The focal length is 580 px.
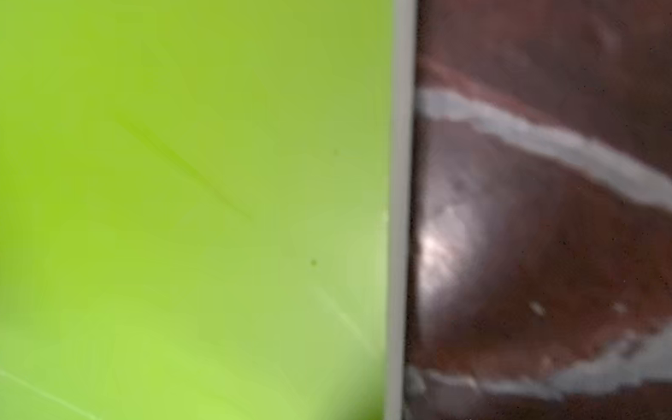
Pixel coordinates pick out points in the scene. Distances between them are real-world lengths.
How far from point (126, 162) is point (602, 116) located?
0.071 metres

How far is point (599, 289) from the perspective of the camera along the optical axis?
0.068m

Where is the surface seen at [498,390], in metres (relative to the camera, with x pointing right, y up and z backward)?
(0.023, -0.023, -0.081)

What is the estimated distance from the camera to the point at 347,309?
0.285 feet

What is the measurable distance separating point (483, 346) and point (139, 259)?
0.061m

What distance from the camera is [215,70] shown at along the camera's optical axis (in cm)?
7.9

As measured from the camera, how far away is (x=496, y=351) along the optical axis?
0.257ft

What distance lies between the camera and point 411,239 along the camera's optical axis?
0.078 metres

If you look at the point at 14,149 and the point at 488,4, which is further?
the point at 14,149

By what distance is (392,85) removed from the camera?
0.069 m

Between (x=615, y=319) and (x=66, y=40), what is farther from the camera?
(x=66, y=40)

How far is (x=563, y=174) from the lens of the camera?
0.064 m

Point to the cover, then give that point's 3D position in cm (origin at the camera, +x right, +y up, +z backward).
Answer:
(74, 39), at (-4.0, 2.4, -8.8)

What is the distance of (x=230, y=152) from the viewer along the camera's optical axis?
0.275 feet

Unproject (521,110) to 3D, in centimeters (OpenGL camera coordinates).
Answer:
(2.1, 1.0, -6.4)

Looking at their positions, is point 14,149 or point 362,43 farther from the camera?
point 14,149

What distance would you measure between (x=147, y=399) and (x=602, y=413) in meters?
0.090
